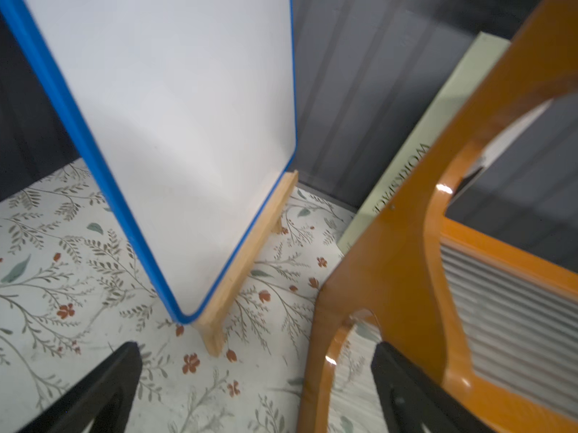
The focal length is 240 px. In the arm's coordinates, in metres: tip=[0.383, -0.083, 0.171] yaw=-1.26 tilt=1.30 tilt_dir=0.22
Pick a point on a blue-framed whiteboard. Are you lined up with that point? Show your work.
Blue-framed whiteboard: pixel (167, 78)
Spot straight below the gripper: (200, 426)
Error right in the picture ≈ -0.064 m
Error up in the picture ≈ 0.112 m
Picture right, in the arm's axes = (cos(yaw), sin(yaw)) = (cos(-1.26), sin(-1.26)) = (0.306, -0.952)
Picture up, in the arm's axes = (-sin(yaw), cos(yaw)) = (0.952, 0.306)
Move = error right × picture right + error up × picture up = -0.064 × (0.306, -0.952) + 0.112 × (0.952, 0.306) = (0.087, 0.095) m
New position = tip + move = (0.383, -0.083) + (0.087, 0.095) = (0.470, 0.012) m
Length of the move = √(0.087² + 0.095²) = 0.129 m
Lined up (within 0.02 m)? 0.129 ≥ 0.02, so no
